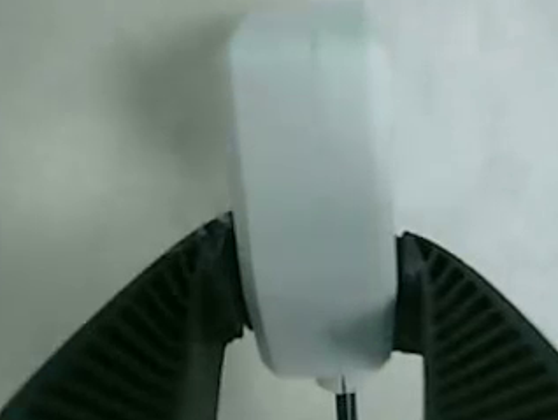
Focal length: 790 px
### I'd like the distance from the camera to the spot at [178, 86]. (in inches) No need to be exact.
~6 inches

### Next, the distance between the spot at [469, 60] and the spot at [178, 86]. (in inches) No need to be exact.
~2 inches

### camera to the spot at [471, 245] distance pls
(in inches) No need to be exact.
~6 inches

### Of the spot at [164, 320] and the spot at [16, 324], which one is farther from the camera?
the spot at [16, 324]

